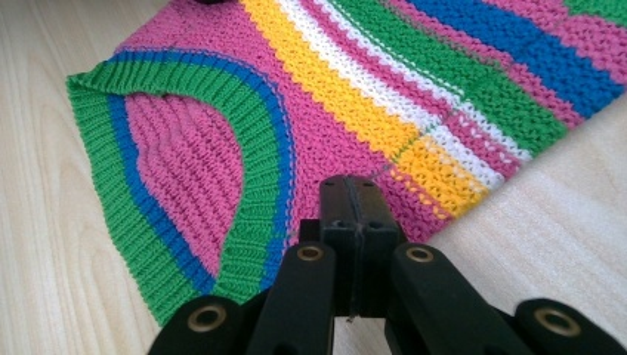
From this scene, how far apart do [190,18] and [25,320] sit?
6.01 inches

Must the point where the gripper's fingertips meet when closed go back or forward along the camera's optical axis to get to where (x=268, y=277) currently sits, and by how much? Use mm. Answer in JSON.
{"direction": "back", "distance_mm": 22}

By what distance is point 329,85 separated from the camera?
4.98 inches

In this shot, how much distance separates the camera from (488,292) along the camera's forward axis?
0.316 feet

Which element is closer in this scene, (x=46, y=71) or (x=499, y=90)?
(x=499, y=90)

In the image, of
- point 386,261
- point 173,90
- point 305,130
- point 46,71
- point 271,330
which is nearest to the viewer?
point 271,330

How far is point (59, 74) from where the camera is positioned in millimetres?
177

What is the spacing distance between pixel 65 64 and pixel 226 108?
0.118 metres

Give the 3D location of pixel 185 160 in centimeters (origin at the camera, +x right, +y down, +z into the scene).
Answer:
(-5.2, -0.7, 13.1)

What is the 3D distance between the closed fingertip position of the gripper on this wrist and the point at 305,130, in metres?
0.028

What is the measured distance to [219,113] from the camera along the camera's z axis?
135mm

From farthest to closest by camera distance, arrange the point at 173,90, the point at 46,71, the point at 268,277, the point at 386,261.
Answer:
the point at 46,71 > the point at 173,90 > the point at 268,277 > the point at 386,261

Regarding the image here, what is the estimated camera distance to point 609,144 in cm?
9.9

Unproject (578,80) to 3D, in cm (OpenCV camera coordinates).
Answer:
(8.5, -3.1, 10.2)

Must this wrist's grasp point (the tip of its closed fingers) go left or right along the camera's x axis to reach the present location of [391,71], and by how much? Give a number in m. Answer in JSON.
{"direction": "right", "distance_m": 0.021}

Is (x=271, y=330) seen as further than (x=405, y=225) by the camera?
No

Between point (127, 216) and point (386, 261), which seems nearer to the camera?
point (386, 261)

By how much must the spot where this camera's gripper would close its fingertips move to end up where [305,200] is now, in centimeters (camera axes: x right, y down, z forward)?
(-1.1, 0.0, -1.6)

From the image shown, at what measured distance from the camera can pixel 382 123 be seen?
0.116m

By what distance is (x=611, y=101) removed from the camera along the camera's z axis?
10.0 cm

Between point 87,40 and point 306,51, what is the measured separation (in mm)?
135

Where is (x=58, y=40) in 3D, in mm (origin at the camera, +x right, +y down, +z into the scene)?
(-149, -80, 186)

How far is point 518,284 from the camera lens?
0.095m

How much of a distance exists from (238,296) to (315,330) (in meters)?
0.050

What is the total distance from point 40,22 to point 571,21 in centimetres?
27.2

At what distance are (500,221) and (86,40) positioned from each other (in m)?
0.223

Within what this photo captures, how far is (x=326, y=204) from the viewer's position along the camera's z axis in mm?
79
